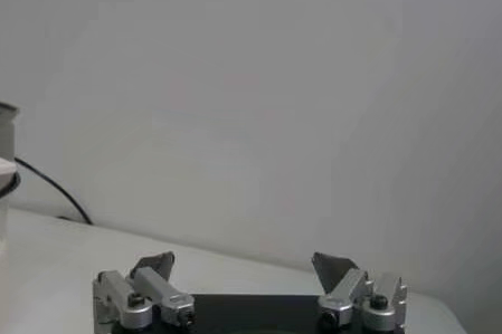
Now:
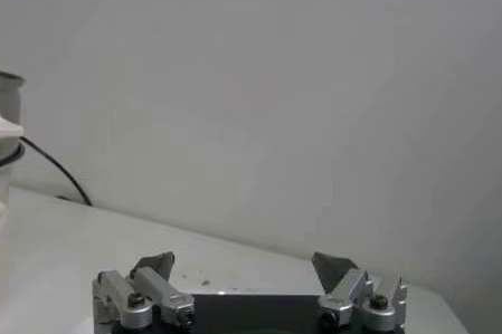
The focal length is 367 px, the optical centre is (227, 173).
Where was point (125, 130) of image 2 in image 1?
[121, 148]
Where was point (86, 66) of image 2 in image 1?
[80, 86]
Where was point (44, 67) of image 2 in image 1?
[38, 89]
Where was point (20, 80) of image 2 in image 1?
[14, 111]
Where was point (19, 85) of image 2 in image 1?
[13, 117]
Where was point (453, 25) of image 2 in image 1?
[441, 33]
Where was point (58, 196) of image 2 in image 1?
[58, 216]
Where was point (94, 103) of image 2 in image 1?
[89, 123]
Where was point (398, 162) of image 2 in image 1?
[393, 170]
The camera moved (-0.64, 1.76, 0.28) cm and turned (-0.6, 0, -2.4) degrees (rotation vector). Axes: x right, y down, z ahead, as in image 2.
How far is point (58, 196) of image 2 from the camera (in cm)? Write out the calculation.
In image 1: (58, 216)
Lens distortion: small
Corrected for the turn = (58, 216) rotated by (0.6, 0, 2.4) degrees = (57, 205)
Parallax in y = 205 - 196 = 9 px, too small to triangulate
Estimated depth ~ 68.4 cm
